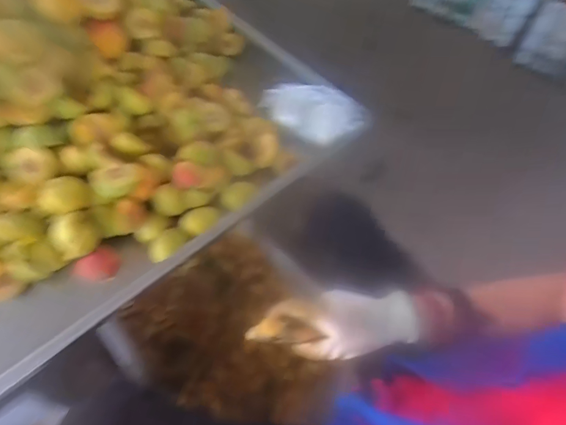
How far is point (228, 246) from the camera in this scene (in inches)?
32.96

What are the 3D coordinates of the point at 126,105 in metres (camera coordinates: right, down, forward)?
(-0.288, -0.196, 0.677)

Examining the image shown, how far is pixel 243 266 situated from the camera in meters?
0.85

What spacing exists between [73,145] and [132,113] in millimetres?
117

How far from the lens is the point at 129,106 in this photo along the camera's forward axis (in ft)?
2.23

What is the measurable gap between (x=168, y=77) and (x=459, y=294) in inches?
25.06

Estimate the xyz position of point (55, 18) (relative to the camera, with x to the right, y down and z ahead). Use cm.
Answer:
(-38.4, -32.8, 62.6)

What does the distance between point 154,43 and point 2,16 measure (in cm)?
24.5

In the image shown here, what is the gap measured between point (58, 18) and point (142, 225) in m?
0.38

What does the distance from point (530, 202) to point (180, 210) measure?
1376 mm

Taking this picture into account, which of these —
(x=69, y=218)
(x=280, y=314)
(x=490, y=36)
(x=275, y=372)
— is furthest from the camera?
(x=490, y=36)

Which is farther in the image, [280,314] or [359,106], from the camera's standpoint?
[359,106]

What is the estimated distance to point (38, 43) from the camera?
2.003 feet

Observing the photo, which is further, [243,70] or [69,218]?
[243,70]

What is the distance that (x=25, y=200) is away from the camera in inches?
22.46

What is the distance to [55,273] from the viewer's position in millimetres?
578

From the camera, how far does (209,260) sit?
0.83 m

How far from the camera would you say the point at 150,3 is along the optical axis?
0.84 meters

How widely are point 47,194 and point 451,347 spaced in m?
0.60

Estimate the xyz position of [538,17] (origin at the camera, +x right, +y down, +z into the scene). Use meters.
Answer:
(0.997, -0.760, 1.403)

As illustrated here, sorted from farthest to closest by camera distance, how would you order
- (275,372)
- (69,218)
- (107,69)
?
(275,372), (107,69), (69,218)

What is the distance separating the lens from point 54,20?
625 millimetres
